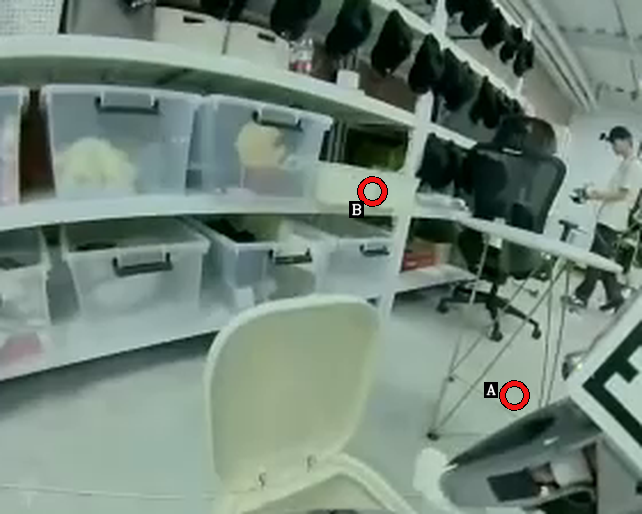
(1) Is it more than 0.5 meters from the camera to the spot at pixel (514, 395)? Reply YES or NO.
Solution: YES
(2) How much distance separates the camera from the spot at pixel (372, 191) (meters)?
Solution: 1.39
